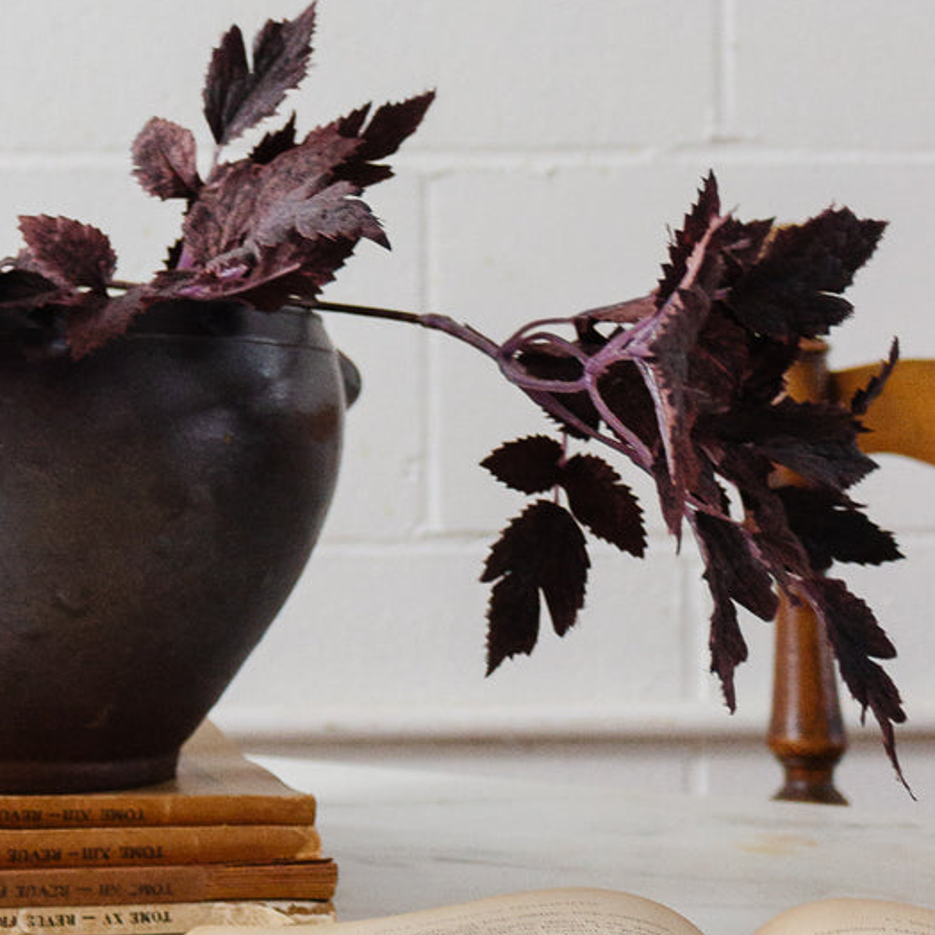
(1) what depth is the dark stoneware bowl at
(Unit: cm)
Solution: 82.8 centimetres
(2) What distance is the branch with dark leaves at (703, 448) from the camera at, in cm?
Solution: 77.4 centimetres
